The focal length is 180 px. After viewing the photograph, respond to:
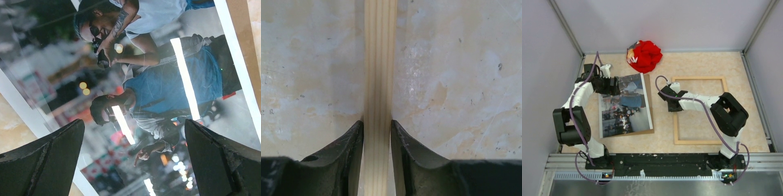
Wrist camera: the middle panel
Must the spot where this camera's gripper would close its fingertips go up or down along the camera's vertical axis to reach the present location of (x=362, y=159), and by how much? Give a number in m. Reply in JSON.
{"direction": "down", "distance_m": 0.033}

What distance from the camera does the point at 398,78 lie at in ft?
0.471

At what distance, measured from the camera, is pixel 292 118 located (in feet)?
0.455

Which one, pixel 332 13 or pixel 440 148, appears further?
pixel 440 148

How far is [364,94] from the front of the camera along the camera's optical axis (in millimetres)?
141

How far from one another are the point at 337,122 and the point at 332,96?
2.3 centimetres

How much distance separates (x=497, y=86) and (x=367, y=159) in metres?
0.131

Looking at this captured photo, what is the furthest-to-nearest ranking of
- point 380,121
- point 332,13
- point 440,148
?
point 440,148, point 380,121, point 332,13

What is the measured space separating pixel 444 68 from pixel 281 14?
12.7 cm

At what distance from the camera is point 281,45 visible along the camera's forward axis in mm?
122

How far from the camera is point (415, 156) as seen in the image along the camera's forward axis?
0.075 meters

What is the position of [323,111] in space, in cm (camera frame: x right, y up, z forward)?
(-5.6, -1.1, 14.1)

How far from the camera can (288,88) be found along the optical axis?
5.18 inches

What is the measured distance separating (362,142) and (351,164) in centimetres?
6.2

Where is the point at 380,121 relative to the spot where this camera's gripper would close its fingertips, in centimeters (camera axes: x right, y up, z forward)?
(0.3, 0.2, -0.2)

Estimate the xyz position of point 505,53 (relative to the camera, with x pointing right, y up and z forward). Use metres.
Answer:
(0.095, 0.037, 0.152)

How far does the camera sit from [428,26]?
0.135 m

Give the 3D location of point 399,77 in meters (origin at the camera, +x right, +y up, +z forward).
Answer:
(0.007, 0.016, 0.143)

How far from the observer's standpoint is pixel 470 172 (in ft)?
0.108

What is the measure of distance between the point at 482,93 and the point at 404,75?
7.4 centimetres

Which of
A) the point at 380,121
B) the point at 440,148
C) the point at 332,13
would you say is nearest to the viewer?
the point at 332,13

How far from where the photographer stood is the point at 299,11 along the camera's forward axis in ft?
0.387

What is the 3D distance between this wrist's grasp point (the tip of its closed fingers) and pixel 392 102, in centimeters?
2.3

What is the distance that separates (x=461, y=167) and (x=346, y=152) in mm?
61

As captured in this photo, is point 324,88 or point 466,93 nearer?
point 324,88

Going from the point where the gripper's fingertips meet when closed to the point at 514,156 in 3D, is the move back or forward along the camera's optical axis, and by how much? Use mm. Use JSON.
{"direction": "forward", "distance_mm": 39}
